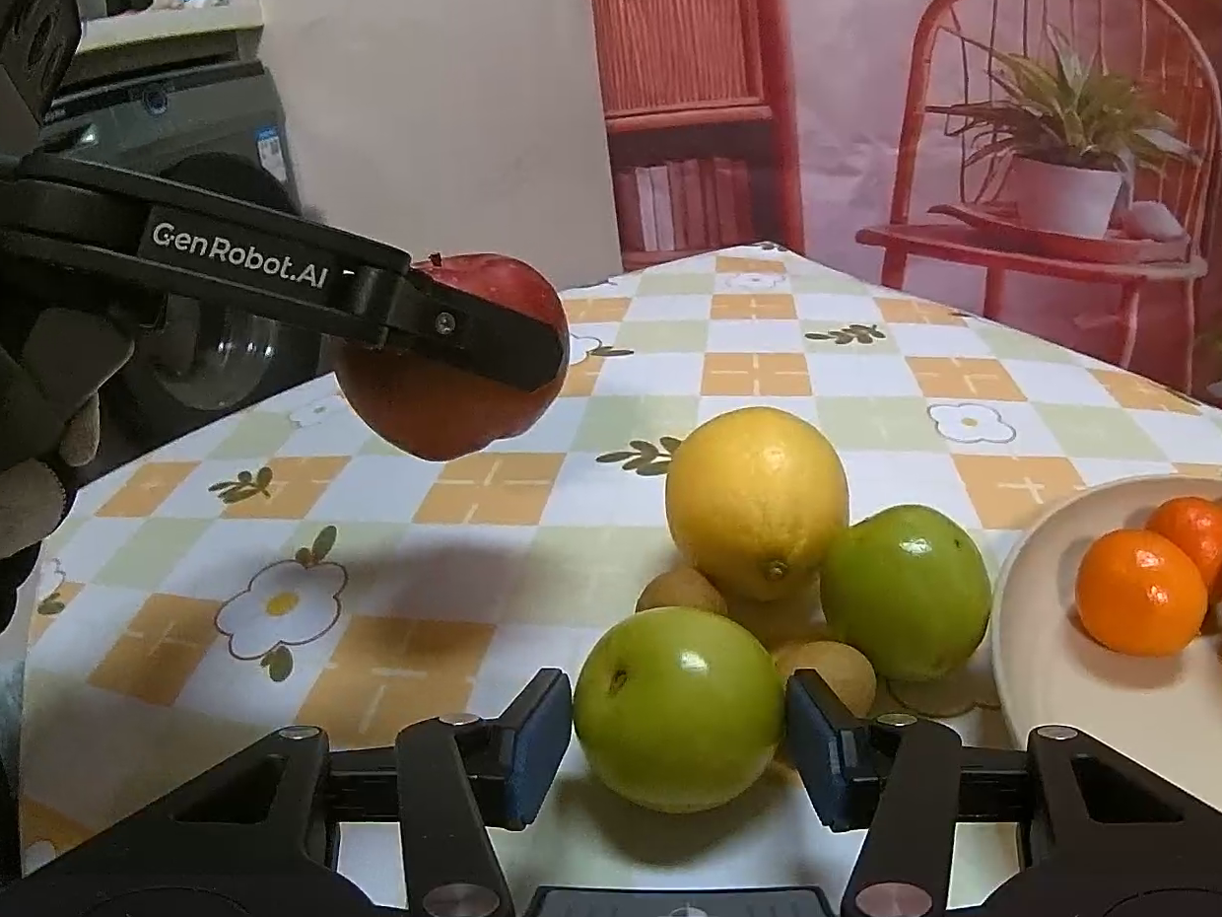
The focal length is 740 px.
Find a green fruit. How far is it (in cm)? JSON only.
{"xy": [676, 690], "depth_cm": 12.7}
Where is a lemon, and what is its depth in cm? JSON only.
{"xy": [753, 486], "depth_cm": 20.2}
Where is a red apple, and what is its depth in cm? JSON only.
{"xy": [430, 410], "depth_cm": 18.7}
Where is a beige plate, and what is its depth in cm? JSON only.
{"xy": [1218, 736], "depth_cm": 15.5}
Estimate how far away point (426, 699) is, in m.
0.20
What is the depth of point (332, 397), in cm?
40.2
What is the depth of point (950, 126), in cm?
68.9
